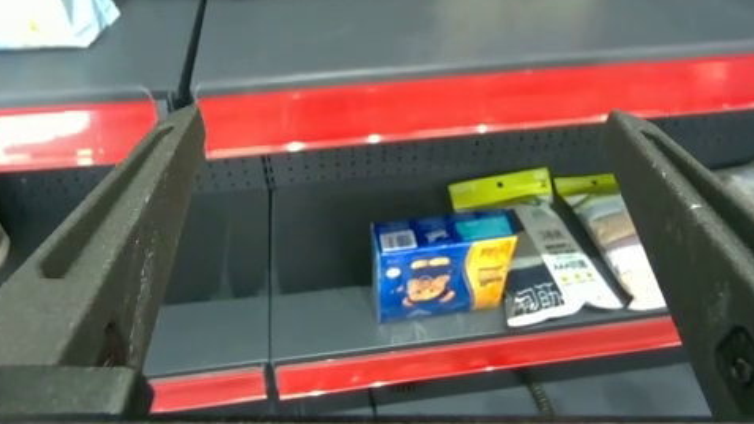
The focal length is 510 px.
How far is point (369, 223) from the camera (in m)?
0.773
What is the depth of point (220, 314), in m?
0.666
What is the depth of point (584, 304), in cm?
65.4
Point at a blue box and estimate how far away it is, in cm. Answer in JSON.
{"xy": [443, 255], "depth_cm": 58.3}
